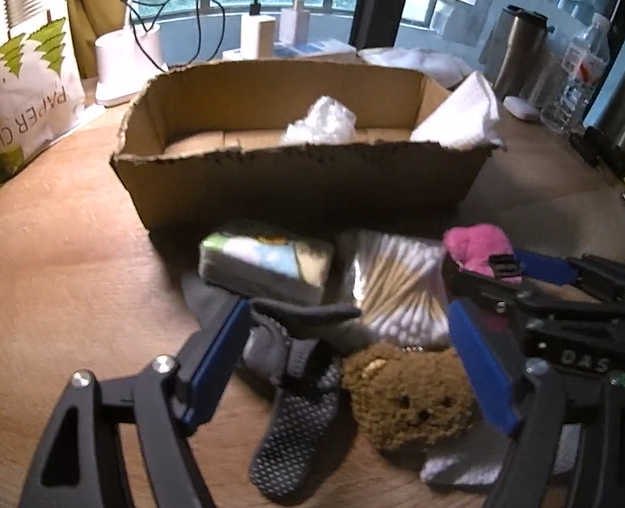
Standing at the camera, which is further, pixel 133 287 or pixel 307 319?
pixel 133 287

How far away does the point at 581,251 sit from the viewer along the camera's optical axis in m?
0.23

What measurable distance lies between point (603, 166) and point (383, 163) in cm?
46.5

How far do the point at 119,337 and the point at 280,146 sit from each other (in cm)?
14.4

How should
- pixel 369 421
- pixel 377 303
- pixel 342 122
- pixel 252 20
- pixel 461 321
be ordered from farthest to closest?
pixel 252 20 > pixel 342 122 > pixel 377 303 > pixel 369 421 > pixel 461 321

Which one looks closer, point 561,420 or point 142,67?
point 561,420

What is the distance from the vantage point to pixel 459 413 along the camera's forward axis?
0.12 meters

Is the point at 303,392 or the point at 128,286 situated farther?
the point at 128,286

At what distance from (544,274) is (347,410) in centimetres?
15.7

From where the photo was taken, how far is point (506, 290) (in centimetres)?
13.7

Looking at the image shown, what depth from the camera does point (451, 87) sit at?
388mm

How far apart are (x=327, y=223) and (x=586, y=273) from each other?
0.604 ft

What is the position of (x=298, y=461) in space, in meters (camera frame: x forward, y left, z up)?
(0.124, 0.009, -0.097)

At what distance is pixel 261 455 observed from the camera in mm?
122

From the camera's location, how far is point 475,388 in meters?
0.08

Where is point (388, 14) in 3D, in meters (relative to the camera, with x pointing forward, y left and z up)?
(0.432, -0.127, 0.428)

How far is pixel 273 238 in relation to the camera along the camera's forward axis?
170 millimetres

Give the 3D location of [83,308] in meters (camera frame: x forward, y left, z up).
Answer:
(0.161, 0.147, -0.039)

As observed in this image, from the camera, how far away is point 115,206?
210 mm

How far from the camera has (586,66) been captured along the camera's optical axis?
0.26 meters

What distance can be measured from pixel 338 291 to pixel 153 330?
0.11 metres

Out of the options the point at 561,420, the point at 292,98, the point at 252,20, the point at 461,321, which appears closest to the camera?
the point at 561,420

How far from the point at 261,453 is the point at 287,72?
275 millimetres
